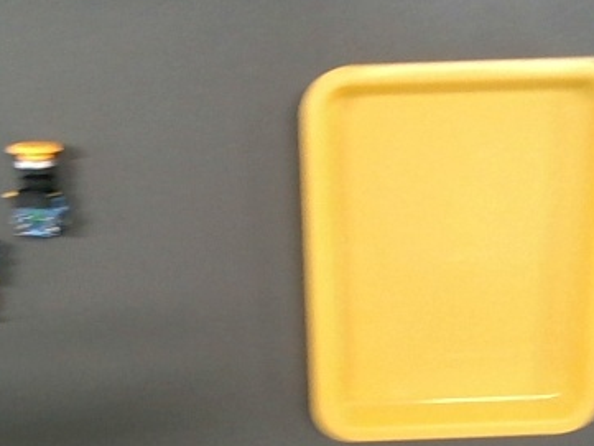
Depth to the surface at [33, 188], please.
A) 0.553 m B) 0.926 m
A)
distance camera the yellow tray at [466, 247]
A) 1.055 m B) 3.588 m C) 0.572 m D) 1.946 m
C)
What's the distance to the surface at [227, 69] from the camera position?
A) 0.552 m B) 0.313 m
A)
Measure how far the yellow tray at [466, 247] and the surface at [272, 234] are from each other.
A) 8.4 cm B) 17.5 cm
B)
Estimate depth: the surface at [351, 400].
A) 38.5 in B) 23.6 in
B)
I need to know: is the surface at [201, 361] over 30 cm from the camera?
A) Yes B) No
A)
